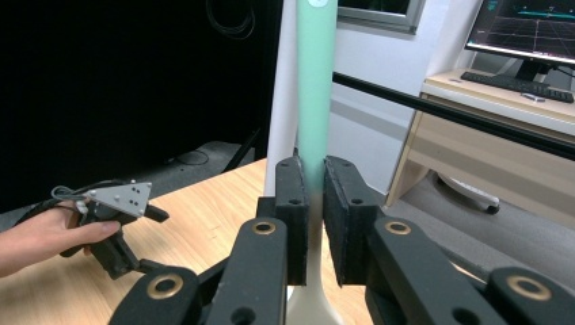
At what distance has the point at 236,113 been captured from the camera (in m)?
2.075

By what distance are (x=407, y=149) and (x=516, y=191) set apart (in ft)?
1.704

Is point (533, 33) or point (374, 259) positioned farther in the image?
point (533, 33)

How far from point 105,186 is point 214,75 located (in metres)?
1.549

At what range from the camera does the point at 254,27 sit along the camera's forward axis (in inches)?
72.58

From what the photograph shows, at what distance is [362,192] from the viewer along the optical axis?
0.081m

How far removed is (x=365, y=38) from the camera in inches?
60.66

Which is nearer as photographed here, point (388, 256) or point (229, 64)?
point (388, 256)

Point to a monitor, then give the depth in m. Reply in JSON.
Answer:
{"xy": [525, 31], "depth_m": 1.398}

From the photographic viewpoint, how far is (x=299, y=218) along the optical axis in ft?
0.250

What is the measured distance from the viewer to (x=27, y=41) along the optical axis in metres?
1.127

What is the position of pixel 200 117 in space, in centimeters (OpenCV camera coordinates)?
(-55.1, -28.6, 186.8)

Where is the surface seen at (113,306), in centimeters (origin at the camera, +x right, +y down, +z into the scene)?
(-23.6, 19.7, 39.8)

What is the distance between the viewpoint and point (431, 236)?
5.429 feet

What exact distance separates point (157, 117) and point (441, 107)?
1.424 metres

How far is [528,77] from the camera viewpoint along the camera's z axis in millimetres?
1528

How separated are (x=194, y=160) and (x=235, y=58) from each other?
73.4cm

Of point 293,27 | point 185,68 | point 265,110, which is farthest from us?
point 265,110

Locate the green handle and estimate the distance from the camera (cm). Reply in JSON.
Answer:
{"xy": [315, 87], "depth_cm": 8.8}

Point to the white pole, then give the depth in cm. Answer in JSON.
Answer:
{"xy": [282, 102], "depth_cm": 19.4}
